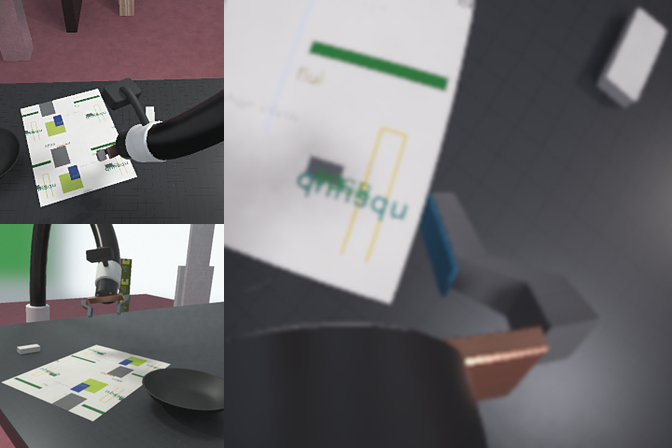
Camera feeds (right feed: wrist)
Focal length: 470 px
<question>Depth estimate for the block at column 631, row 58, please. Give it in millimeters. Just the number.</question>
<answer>227</answer>
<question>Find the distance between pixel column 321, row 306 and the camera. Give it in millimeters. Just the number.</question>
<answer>210</answer>
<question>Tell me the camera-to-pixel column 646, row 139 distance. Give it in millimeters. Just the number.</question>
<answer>241</answer>
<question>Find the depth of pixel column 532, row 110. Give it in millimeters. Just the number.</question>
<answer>229</answer>
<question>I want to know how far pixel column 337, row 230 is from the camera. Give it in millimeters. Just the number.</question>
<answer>211</answer>
